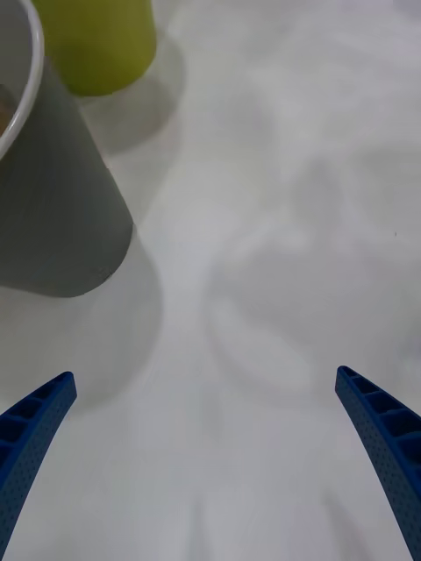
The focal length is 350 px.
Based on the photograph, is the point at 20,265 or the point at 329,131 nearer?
the point at 20,265

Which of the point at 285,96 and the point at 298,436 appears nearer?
the point at 298,436

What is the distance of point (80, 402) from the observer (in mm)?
358

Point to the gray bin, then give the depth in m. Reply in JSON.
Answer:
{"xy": [53, 202], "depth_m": 0.236}

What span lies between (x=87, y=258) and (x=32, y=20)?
18.2cm

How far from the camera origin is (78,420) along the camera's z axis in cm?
35.3

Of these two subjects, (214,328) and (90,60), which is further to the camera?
(90,60)

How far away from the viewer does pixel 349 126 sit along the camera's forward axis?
0.412 m

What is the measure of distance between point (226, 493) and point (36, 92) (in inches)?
13.70

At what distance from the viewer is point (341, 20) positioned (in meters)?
0.454

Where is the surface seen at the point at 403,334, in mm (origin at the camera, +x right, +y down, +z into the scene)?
(195, 52, 343)

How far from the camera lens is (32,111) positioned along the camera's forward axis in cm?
18.6

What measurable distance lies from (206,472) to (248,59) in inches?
19.56

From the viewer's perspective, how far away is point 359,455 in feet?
1.044

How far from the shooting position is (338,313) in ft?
1.162

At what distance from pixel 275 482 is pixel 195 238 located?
25.9 cm

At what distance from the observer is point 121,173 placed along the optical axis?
424 millimetres

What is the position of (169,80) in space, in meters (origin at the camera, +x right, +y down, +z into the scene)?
(-0.053, -0.269, 0.456)
